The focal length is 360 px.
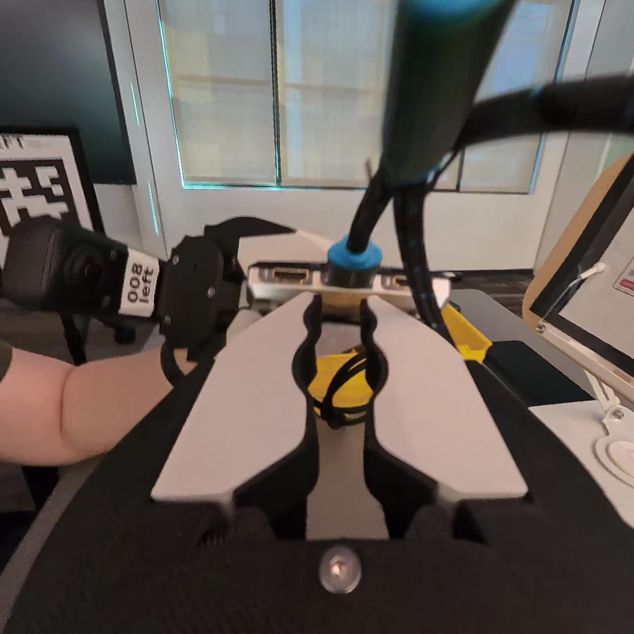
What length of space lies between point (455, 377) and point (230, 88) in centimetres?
305.9

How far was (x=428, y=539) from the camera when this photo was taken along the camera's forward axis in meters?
0.054

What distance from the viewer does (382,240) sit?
3.137 meters

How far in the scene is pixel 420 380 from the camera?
8.7 centimetres

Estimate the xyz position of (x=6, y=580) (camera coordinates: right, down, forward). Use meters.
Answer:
(-0.247, 0.213, 0.314)

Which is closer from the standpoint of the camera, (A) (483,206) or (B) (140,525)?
(B) (140,525)

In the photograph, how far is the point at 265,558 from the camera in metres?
0.052

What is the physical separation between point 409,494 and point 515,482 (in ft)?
0.063

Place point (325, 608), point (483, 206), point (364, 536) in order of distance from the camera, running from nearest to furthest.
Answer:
point (325, 608), point (364, 536), point (483, 206)

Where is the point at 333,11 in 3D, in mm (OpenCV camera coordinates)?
(134, -2092, 2485)

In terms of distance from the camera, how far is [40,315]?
96.66 inches

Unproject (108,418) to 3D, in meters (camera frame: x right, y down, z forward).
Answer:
(-0.202, 0.101, 0.375)

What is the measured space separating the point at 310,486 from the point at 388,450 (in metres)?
0.020

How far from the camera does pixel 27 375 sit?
0.378 m

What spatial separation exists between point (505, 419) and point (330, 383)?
37.2cm

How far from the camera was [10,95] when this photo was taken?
1238mm

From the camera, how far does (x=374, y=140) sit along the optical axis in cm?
284.0

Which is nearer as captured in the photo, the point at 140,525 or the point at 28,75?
the point at 140,525

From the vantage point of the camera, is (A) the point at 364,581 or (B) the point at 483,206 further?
(B) the point at 483,206

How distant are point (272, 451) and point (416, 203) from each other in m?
0.064

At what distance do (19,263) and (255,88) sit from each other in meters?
2.933

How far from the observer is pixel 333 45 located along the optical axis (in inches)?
100.94

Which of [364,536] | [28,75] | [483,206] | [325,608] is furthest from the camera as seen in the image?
[483,206]
